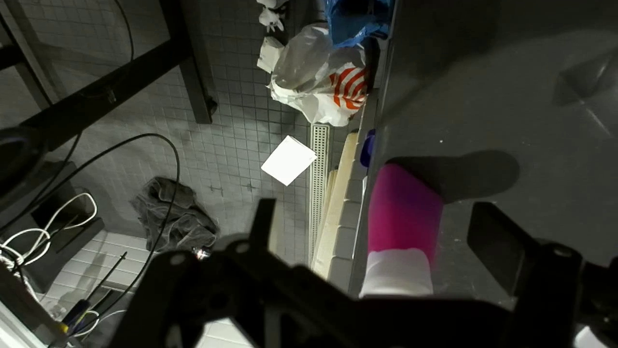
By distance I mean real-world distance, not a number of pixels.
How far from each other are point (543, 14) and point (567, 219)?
14.6 cm

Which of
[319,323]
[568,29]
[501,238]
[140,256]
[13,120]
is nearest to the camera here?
[319,323]

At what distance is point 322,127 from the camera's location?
1361mm

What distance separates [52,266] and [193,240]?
0.74 metres

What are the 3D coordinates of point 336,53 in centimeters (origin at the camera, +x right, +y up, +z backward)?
(7.9, 34.7, -102.0)

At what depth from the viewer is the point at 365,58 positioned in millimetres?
1089

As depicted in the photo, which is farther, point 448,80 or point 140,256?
point 140,256

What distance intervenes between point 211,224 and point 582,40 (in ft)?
6.04

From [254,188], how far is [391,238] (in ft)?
4.87

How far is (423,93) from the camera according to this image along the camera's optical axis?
21.6cm

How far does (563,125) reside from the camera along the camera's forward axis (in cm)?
21.0

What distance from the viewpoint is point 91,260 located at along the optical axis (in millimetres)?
2016

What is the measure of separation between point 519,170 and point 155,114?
1.53 metres

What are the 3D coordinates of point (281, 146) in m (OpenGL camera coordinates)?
(-0.113, 0.113, -1.444)

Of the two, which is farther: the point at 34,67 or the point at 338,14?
the point at 34,67

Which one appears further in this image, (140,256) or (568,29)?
(140,256)

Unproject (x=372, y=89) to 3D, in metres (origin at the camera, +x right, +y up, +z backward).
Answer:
(0.224, 0.297, -1.247)

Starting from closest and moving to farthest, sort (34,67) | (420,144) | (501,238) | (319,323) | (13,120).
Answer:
(319,323) < (501,238) < (420,144) < (34,67) < (13,120)

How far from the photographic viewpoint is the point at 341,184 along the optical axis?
41.92 inches

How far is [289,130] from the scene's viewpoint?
1403 mm

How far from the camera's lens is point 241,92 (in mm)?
1344

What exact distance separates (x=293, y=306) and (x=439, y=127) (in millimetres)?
178

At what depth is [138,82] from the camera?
103.8cm
